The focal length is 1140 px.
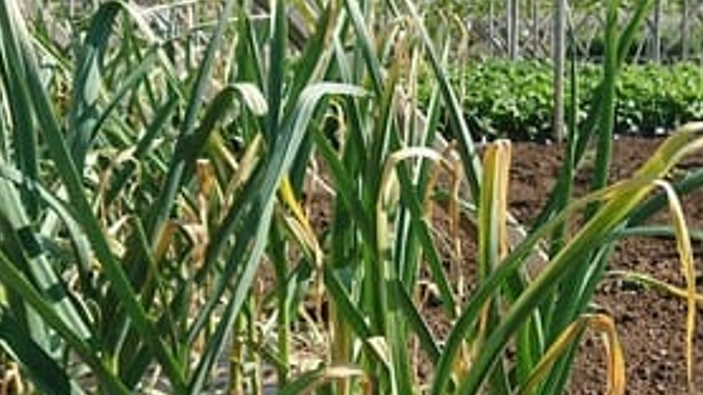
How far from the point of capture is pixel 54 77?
228 centimetres

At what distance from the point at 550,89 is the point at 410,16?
7833mm

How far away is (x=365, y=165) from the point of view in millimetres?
1261

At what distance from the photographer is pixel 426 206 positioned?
1.41 m

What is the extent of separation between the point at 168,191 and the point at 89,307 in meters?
0.24

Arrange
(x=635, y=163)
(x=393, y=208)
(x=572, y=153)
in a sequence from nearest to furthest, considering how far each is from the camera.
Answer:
(x=572, y=153)
(x=393, y=208)
(x=635, y=163)

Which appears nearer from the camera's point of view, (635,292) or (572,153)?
(572,153)

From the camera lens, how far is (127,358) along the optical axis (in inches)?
49.7

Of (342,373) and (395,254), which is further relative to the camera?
(395,254)

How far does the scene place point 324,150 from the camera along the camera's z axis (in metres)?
1.28

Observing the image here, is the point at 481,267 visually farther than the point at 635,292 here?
No

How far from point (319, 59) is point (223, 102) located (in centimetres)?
16

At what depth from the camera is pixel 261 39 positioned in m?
1.78

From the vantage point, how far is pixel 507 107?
27.5 feet

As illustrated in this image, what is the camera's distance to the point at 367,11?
1.54 meters

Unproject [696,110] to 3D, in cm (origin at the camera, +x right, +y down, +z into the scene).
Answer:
(283, -73, 917)

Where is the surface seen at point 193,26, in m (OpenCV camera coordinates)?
(-0.24, -0.26, 1.79)

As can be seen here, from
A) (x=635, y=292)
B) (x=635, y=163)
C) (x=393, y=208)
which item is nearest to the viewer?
(x=393, y=208)

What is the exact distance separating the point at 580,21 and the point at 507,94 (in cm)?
932

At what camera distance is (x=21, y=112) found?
1267 mm

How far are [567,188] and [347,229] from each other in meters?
0.35

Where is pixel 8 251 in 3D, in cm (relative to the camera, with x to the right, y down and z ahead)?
(-34, 6, 120)

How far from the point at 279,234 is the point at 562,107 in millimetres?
6609
